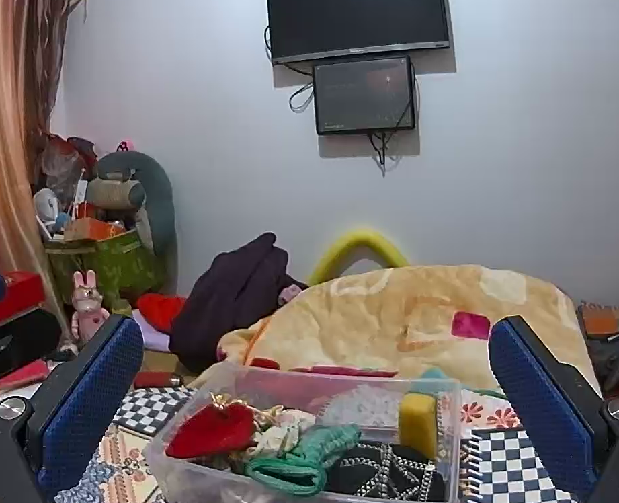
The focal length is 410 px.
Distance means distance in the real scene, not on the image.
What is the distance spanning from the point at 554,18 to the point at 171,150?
71.91 inches

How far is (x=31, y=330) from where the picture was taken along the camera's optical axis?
0.419 ft

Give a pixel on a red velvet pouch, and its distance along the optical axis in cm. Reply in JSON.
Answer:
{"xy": [212, 429], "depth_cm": 34.0}

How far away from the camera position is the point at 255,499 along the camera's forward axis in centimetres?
29.3

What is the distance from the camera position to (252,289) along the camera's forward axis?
3.574 feet

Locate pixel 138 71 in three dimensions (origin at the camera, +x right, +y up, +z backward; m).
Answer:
(-0.871, 0.885, -1.829)

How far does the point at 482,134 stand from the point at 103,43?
6.403 ft

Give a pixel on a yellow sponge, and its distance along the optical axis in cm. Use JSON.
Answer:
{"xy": [418, 416], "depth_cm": 35.7}

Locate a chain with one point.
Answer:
(385, 473)

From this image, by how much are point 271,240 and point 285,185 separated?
57.7 centimetres

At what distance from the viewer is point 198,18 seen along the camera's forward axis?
167.6 cm

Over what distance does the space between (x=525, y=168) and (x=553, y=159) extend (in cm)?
12.8

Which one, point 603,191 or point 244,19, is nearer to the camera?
point 603,191

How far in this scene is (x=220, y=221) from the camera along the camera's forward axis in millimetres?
1918

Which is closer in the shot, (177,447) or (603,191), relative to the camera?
(177,447)

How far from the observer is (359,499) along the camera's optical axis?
0.845 feet

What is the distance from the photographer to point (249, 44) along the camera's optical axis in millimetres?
1649

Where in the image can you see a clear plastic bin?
(205,483)

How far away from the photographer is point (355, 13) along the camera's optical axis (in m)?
1.43

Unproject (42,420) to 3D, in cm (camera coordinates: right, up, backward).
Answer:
(-5.7, -3.8, -7.1)

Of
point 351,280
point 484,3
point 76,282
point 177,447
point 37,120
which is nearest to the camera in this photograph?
point 177,447
